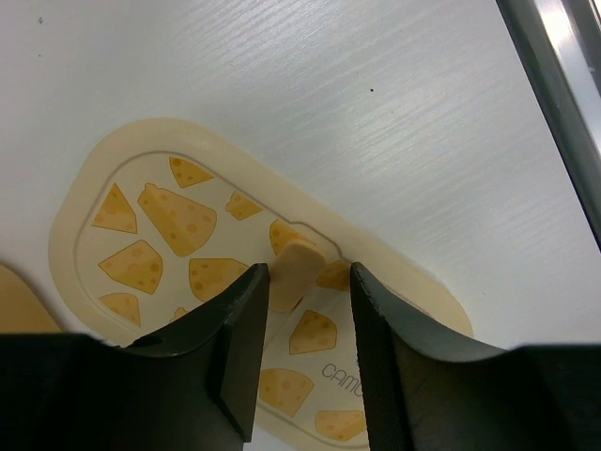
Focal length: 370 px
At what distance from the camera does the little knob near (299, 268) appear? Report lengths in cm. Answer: Roughly 15 cm.
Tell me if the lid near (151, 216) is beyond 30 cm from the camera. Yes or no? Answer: no
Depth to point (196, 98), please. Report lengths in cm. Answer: Point (196, 98) sits about 15 cm away.
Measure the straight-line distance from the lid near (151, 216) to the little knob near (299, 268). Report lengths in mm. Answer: 64 mm
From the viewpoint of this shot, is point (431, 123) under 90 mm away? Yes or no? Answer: no
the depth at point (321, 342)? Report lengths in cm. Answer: About 16 cm.
